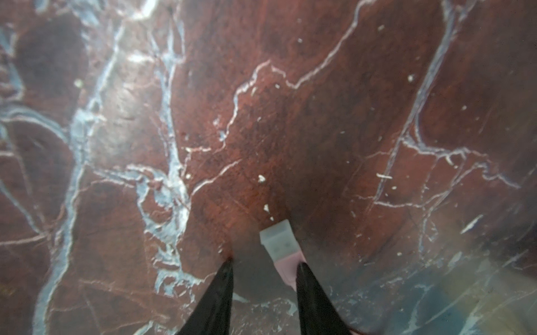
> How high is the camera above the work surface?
2.9 inches
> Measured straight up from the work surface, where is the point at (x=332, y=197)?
0.0 inches
